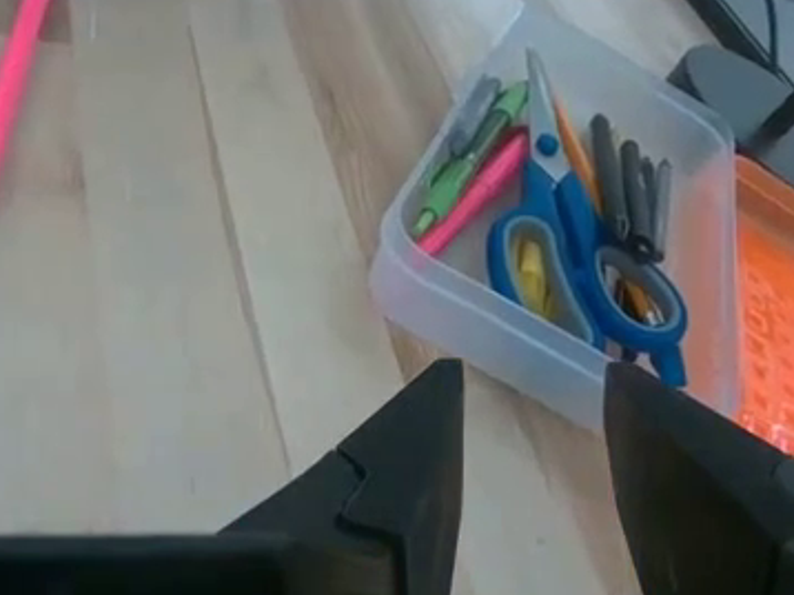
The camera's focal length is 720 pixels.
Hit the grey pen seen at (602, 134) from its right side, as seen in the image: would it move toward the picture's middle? Yes.
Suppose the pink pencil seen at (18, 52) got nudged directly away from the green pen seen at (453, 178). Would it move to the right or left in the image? Left.
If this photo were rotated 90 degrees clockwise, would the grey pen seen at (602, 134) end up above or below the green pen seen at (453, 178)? Below.
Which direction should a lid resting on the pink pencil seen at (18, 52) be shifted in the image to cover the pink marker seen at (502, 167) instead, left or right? Right.
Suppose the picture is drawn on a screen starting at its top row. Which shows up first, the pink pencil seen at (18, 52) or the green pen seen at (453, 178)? The pink pencil.
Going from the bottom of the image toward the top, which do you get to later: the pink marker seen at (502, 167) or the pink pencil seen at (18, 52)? The pink pencil.
